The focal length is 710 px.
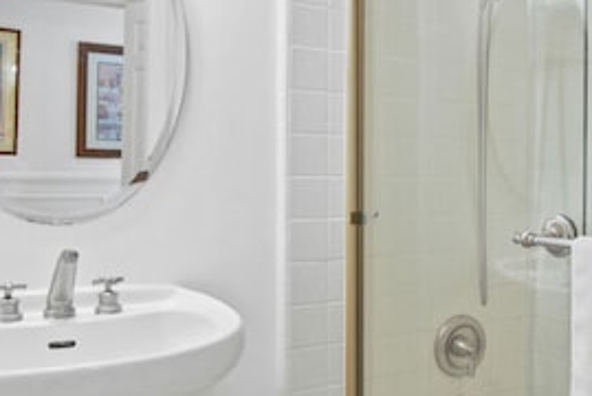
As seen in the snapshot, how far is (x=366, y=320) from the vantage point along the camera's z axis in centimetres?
186

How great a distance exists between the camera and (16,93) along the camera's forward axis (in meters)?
1.62

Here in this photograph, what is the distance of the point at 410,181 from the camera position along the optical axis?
1.73 metres

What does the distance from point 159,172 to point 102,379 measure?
63cm

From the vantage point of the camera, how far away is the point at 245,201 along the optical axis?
70.4 inches

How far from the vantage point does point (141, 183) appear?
5.53ft

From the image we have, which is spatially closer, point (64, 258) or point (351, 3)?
point (64, 258)

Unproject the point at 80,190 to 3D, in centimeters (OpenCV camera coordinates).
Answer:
(-47, -2, 165)

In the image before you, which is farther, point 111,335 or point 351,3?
point 351,3

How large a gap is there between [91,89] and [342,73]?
0.61m

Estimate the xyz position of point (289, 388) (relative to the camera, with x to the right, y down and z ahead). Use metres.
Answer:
(-0.01, 0.48, 1.83)

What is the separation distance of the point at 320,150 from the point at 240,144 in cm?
21

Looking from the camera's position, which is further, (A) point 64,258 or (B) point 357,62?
(B) point 357,62

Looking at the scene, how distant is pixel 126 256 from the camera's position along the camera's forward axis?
5.50ft

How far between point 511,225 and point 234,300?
713 millimetres

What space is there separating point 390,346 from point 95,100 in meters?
0.92

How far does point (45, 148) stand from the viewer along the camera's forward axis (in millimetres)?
1633

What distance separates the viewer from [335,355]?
6.16 feet

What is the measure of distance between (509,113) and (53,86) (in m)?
1.00

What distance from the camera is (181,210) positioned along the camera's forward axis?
172cm

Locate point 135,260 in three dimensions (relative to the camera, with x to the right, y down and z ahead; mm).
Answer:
(-358, 142, 1685)
